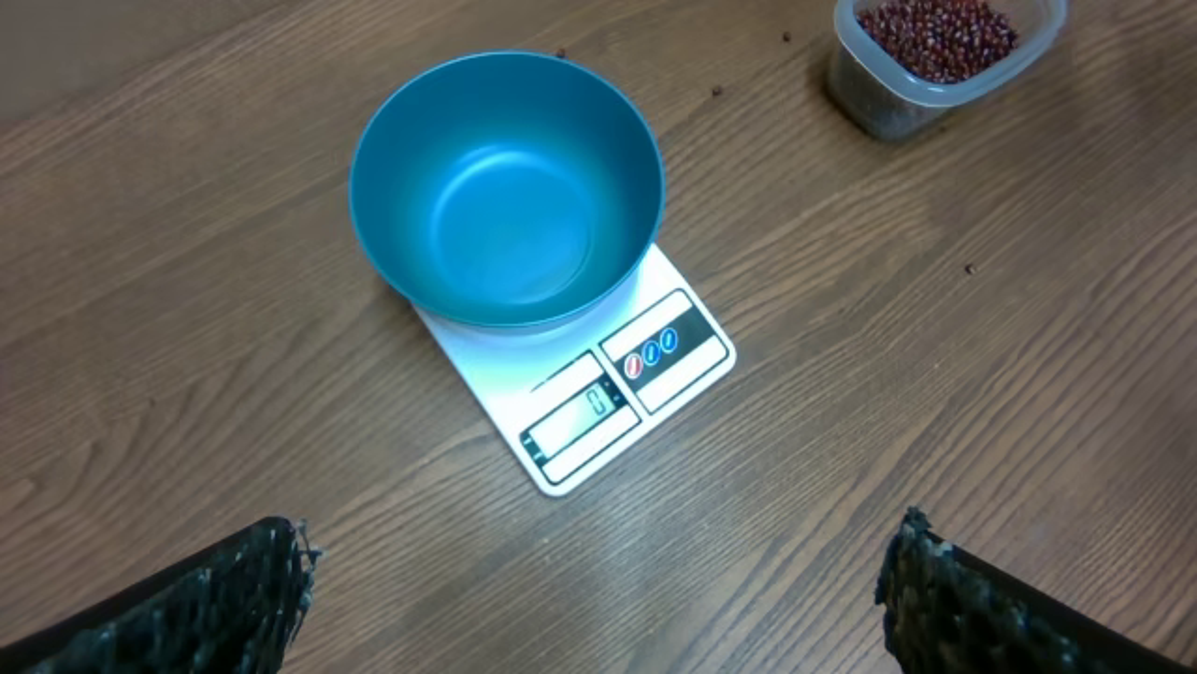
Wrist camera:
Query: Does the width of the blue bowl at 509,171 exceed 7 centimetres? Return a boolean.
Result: true
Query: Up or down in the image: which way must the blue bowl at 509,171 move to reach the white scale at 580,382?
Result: down
